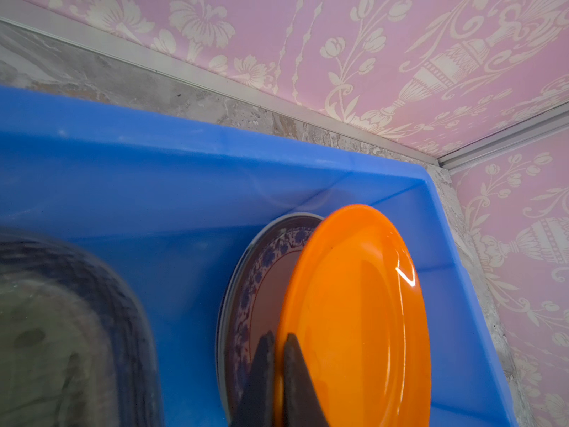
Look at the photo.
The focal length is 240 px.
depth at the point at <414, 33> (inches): 9.5
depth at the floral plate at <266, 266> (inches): 6.1
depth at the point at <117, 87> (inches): 6.5
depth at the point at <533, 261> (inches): 19.0
